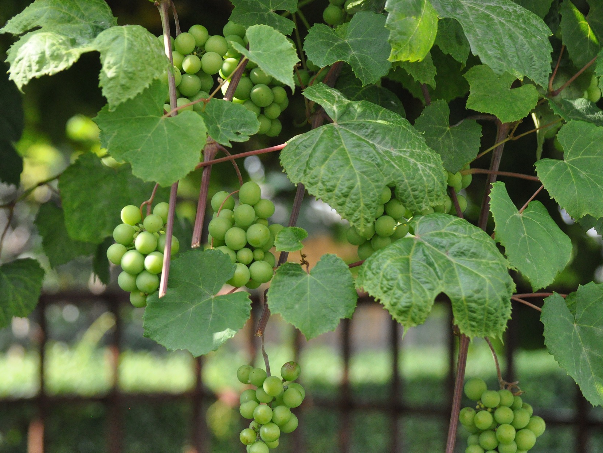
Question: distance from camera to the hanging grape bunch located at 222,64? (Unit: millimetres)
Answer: It's about 635 mm away.

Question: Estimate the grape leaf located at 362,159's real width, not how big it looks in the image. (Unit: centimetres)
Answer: Just about 11.1 cm.

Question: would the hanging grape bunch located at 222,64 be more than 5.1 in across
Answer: nope

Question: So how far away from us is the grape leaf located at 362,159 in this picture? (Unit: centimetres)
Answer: Maybe 57.9 cm.

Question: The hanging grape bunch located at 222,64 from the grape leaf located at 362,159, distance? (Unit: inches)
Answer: ~5.4 in

